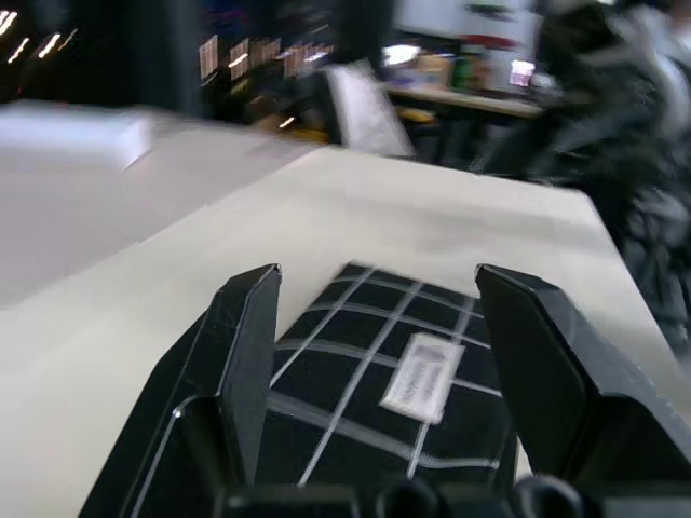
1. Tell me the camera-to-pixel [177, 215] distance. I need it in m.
Around 0.42 m.
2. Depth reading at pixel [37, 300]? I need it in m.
Looks like 0.28 m.
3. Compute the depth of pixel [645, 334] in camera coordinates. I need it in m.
0.32 m or so.
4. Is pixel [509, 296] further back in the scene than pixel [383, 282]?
no
